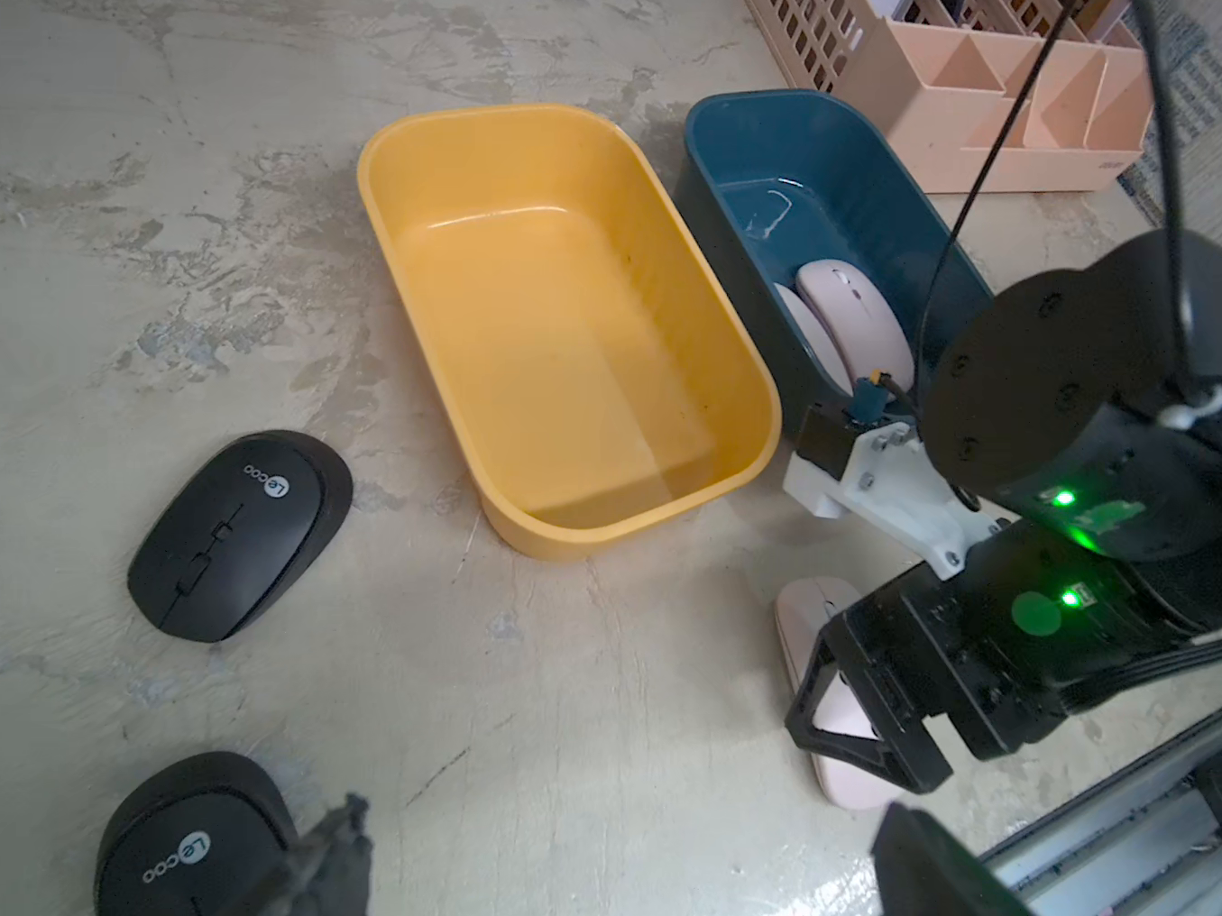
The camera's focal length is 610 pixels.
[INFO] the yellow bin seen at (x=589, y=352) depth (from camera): 0.365 m.
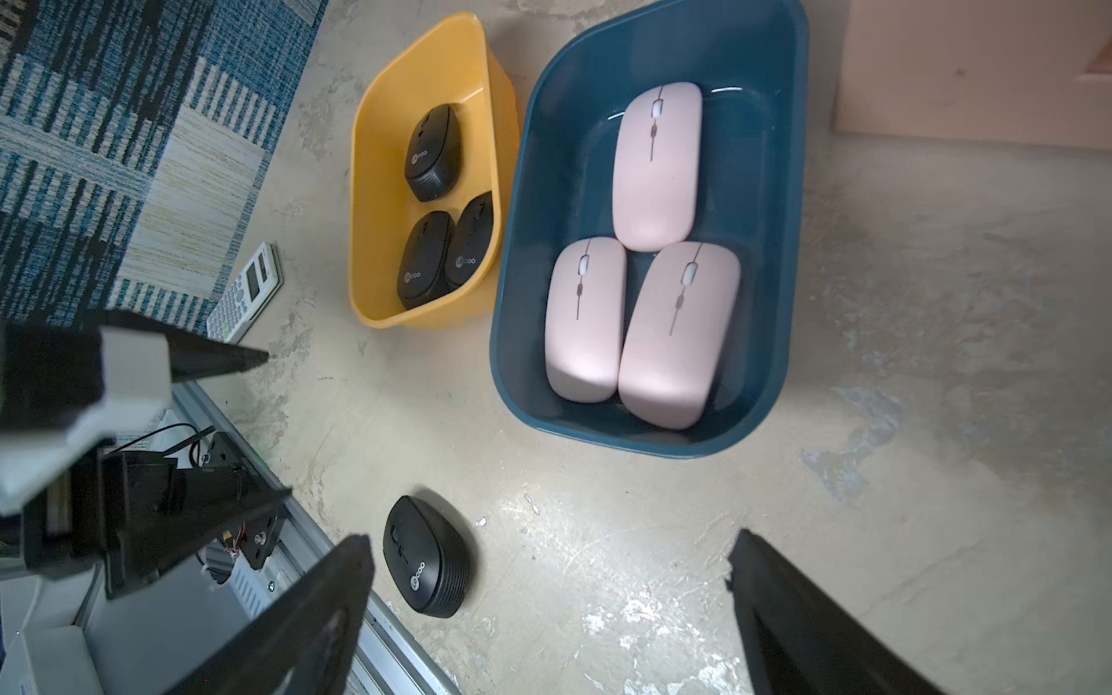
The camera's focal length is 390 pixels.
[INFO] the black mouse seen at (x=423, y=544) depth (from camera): 0.299 m.
